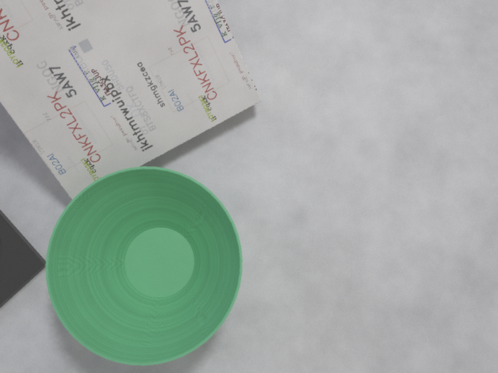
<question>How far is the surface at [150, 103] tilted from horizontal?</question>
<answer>36°</answer>
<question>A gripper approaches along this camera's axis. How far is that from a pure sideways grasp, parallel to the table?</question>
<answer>82°</answer>
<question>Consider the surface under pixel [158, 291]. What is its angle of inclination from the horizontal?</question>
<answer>0°</answer>
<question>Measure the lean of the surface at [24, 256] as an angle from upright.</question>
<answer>90°</answer>
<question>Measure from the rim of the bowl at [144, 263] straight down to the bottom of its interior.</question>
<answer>58 mm</answer>
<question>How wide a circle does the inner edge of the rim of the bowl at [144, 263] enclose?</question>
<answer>126 mm</answer>
